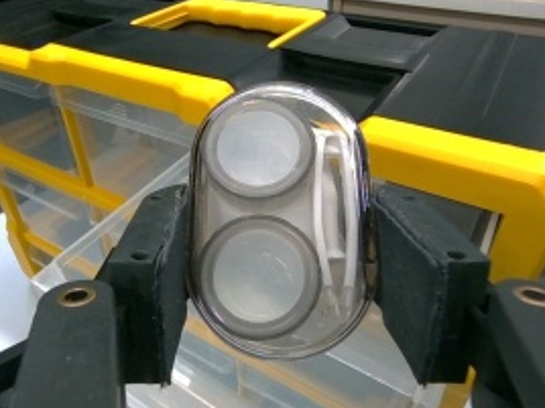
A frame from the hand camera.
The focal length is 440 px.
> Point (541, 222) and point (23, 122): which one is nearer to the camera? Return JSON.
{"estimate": "point (541, 222)"}
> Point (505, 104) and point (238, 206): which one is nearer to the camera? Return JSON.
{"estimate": "point (238, 206)"}
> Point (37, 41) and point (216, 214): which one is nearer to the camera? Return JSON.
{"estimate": "point (216, 214)"}
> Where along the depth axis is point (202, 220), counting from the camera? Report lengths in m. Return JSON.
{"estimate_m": 0.088}
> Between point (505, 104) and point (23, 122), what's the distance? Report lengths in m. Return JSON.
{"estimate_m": 0.296}
